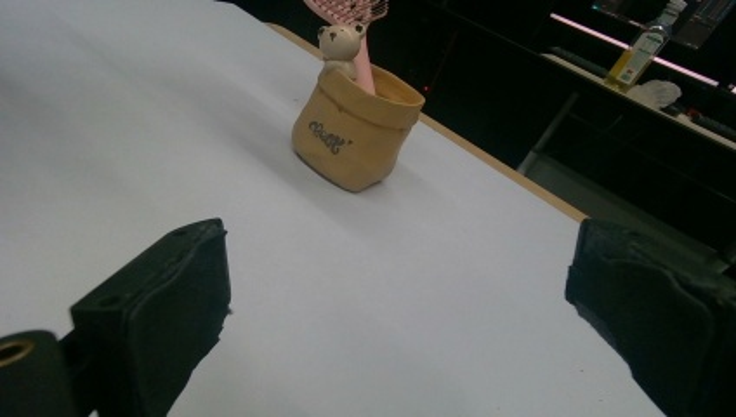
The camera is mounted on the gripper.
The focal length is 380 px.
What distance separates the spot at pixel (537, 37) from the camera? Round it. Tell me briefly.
Close to 146 cm.
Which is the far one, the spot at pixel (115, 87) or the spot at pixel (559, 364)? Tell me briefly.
The spot at pixel (115, 87) is the farther one.
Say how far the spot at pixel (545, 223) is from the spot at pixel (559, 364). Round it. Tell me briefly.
Close to 18 cm.
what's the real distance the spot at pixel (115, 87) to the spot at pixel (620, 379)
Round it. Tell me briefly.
My estimate is 40 cm.
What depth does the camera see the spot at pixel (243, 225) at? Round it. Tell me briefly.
It's 22 cm away.
